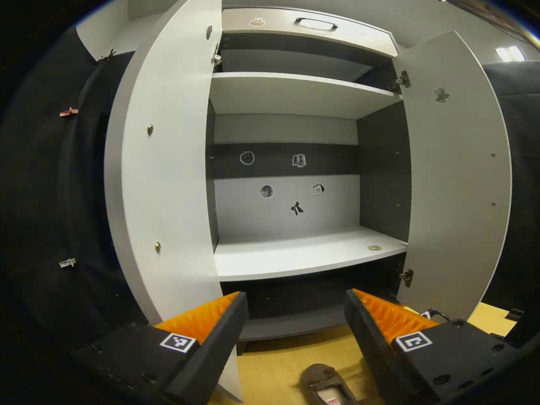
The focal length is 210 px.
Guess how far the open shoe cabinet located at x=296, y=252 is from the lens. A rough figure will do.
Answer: roughly 48cm
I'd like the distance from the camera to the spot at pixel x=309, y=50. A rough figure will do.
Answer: roughly 41cm
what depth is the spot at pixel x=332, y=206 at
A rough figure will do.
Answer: roughly 67cm
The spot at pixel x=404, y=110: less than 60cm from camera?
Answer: yes
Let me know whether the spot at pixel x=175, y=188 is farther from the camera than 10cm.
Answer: yes
